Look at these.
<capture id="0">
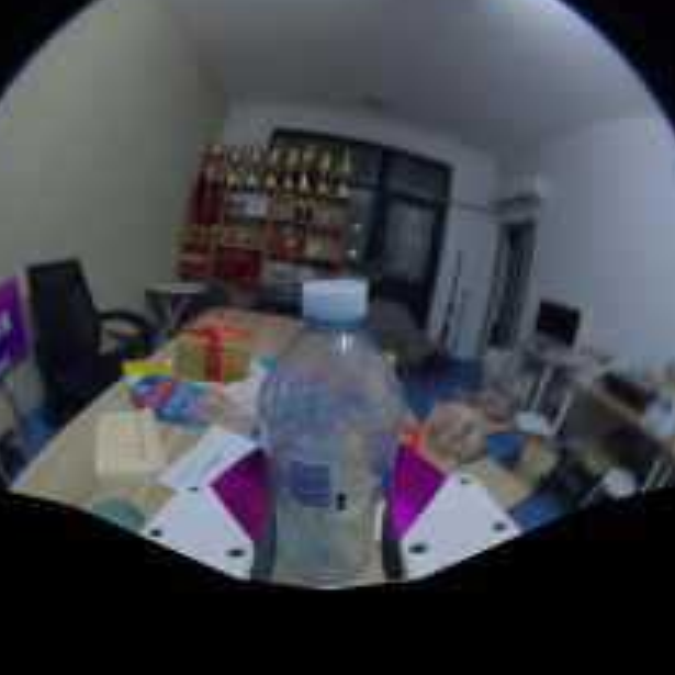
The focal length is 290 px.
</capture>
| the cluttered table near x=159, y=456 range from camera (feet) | 1.2 |
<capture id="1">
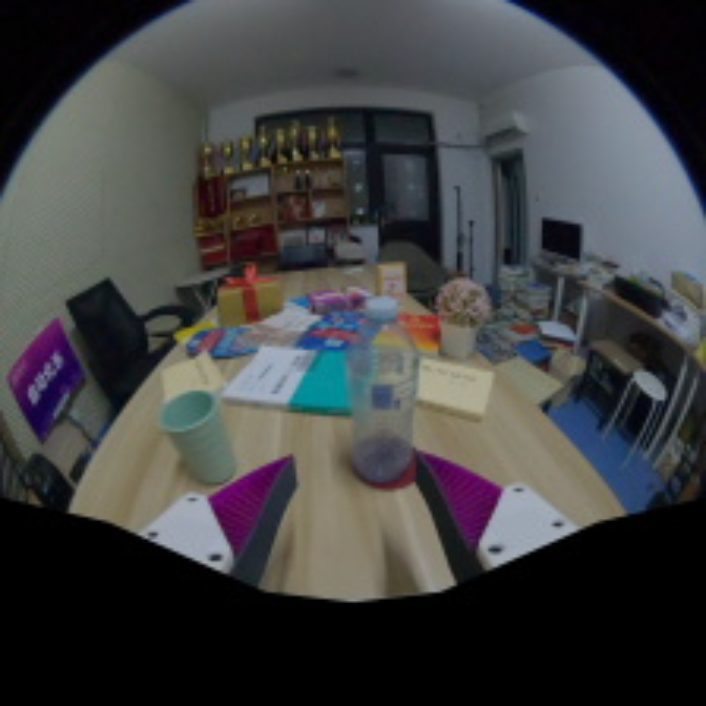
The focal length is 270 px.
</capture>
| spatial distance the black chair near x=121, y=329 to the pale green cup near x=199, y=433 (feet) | 4.7 |
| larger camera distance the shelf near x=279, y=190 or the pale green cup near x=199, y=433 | shelf |
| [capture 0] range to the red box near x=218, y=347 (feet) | 2.2 |
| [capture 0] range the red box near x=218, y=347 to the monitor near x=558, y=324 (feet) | 9.0 |
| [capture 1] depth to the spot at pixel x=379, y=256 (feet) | 9.2 |
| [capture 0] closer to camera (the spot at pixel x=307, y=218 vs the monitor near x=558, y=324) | monitor near x=558, y=324 |
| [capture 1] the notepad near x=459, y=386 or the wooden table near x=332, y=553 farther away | notepad |
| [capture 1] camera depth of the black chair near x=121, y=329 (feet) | 3.6 |
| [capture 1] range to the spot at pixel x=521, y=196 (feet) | 8.9 |
